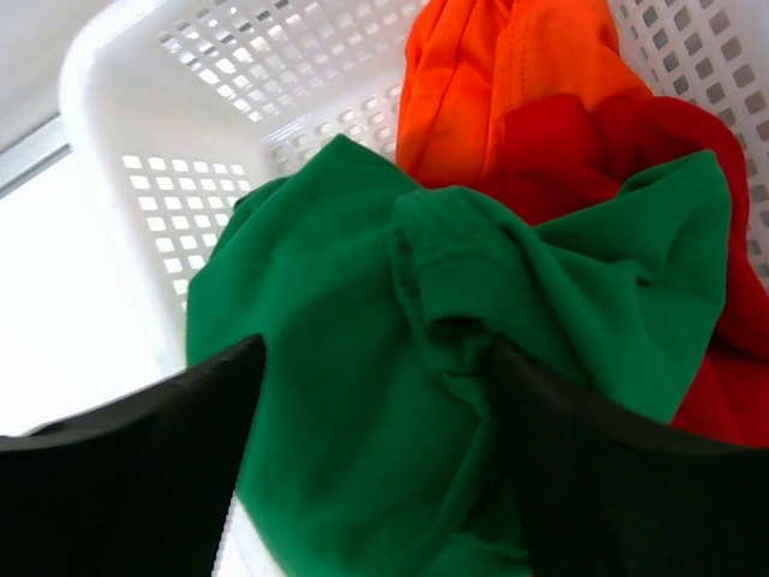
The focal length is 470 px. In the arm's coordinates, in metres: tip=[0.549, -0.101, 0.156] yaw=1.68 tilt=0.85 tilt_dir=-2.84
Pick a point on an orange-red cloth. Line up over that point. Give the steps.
Orange-red cloth: at (493, 60)
Spot straight below the gripper: (382, 342)
Gap right in the image ≈ 0.034 m
Gap up in the image ≈ 0.122 m
Image right, in the arm's axes = (cos(yaw), sin(yaw)) = (cos(1.68), sin(1.68)) = (-0.109, 0.994)
Image up, in the arm's axes = (-sin(yaw), cos(yaw)) = (-0.994, -0.109)
Move = gap right × image right + gap up × image up = 0.034 × (-0.109, 0.994) + 0.122 × (-0.994, -0.109) = (-0.125, 0.020) m
Target = tip + move = (0.549, -0.101) + (-0.125, 0.020) = (0.424, -0.081) m
Distance to move = √((-0.125)² + 0.020²) = 0.127 m
Lined up already (within 0.02 m)? 0.127 ≥ 0.02, so no
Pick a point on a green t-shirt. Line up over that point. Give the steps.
Green t-shirt: at (337, 289)
Spot straight below the gripper: (382, 342)
Gap right in the image ≈ -0.015 m
Gap up in the image ≈ 0.018 m
Image right, in the arm's axes = (cos(yaw), sin(yaw)) = (cos(1.68), sin(1.68)) = (-0.109, 0.994)
Image up, in the arm's axes = (-sin(yaw), cos(yaw)) = (-0.994, -0.109)
Move = gap right × image right + gap up × image up = -0.015 × (-0.109, 0.994) + 0.018 × (-0.994, -0.109) = (-0.016, -0.017) m
Target = tip + move = (0.549, -0.101) + (-0.016, -0.017) = (0.533, -0.118) m
Distance to move = √((-0.016)² + (-0.017)²) = 0.023 m
Lined up already (within 0.02 m)? 0.023 ≥ 0.02, so no
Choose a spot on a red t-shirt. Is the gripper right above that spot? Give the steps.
Red t-shirt: at (649, 132)
Spot straight below the gripper: (382, 342)
Gap right in the image ≈ 0.098 m
Gap up in the image ≈ 0.081 m
Image right, in the arm's axes = (cos(yaw), sin(yaw)) = (cos(1.68), sin(1.68)) = (-0.109, 0.994)
Image up, in the arm's axes = (-sin(yaw), cos(yaw)) = (-0.994, -0.109)
Move = gap right × image right + gap up × image up = 0.098 × (-0.109, 0.994) + 0.081 × (-0.994, -0.109) = (-0.091, 0.089) m
Target = tip + move = (0.549, -0.101) + (-0.091, 0.089) = (0.458, -0.012) m
Distance to move = √((-0.091)² + 0.089²) = 0.127 m
Lined up (within 0.02 m)? 0.127 ≥ 0.02, so no
